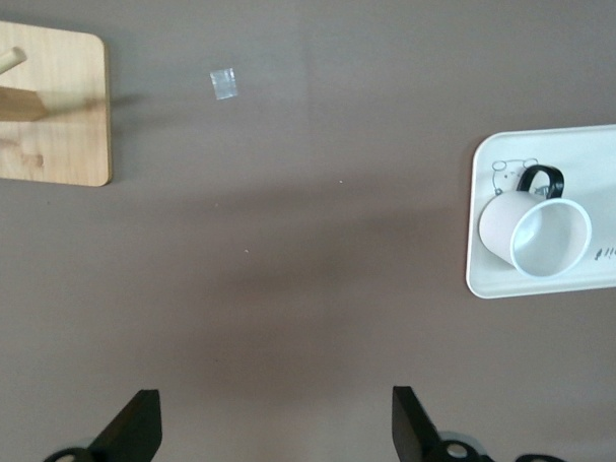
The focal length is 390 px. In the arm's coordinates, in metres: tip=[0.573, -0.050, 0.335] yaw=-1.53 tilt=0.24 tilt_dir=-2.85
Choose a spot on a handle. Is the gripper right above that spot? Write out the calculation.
Handle: at (556, 180)
Spot straight below the gripper: (277, 211)
Offset right in the image ≈ 0.309 m
Offset up in the image ≈ 0.040 m
Image right, in the arm's axes = (cos(yaw), sin(yaw)) = (cos(-1.53), sin(-1.53)) = (0.041, -0.999)
Image up, in the arm's axes = (-sin(yaw), cos(yaw)) = (0.999, 0.041)
Move = offset right * image right + offset up * image up = 0.309 * (0.041, -0.999) + 0.040 * (0.999, 0.041) = (0.053, -0.307) m
New position = tip + move = (0.573, -0.050) + (0.053, -0.307) = (0.626, -0.357) m
Length of the move = sqrt(0.053^2 + (-0.307)^2) = 0.312 m
Lined up (within 0.02 m)? 0.312 >= 0.02, so no
